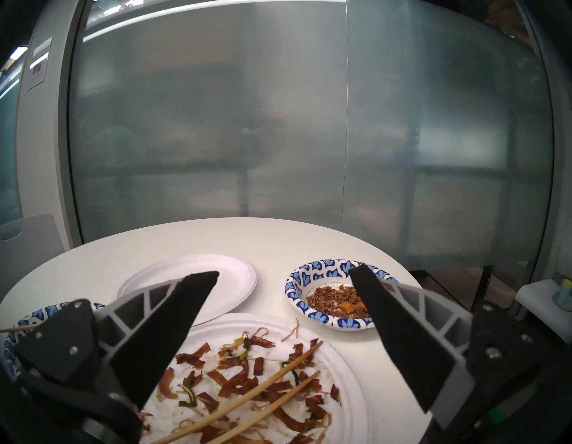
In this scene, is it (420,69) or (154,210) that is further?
(154,210)

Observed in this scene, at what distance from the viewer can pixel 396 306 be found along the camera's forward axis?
74 millimetres

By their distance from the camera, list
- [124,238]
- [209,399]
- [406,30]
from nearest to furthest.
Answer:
[209,399]
[124,238]
[406,30]

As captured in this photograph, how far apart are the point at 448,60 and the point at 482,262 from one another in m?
1.01

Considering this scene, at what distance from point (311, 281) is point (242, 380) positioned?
205 mm

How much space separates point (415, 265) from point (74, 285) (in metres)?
1.25

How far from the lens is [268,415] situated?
17.7 cm

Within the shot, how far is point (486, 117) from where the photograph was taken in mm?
800

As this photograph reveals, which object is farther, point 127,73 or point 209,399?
point 127,73

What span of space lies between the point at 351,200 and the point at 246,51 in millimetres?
746

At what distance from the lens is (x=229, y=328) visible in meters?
0.28

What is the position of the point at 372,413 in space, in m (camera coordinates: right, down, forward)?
(0.086, 0.191, 0.174)

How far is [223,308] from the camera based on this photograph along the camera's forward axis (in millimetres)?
316

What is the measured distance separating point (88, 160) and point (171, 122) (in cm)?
50.0

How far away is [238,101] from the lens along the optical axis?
84.5 cm

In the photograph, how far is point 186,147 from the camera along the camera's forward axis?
2.941 ft

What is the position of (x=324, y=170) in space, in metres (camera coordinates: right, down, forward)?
(0.171, -0.191, 0.902)

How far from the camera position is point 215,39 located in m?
0.78

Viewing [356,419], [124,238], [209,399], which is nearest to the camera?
[356,419]

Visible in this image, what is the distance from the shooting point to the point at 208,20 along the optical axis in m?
0.76

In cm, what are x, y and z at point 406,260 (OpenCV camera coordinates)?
(59.0, 21.3, 99.6)

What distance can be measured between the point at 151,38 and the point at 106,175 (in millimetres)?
659

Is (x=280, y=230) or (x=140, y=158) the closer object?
(x=280, y=230)
